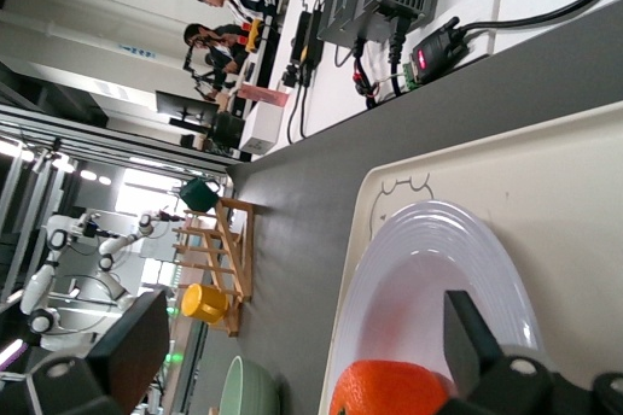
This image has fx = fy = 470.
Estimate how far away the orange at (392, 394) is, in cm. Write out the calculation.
Physical size ≈ 6.6 cm
Edges: (333, 394), (450, 394)
Size in the image = 450 - 333 = 117 px
Depth = focal length × physical size / size in the image = 470 × 6.6 / 117 = 26.5 cm
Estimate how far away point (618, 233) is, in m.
0.19
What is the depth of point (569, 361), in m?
0.20
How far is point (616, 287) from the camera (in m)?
0.19
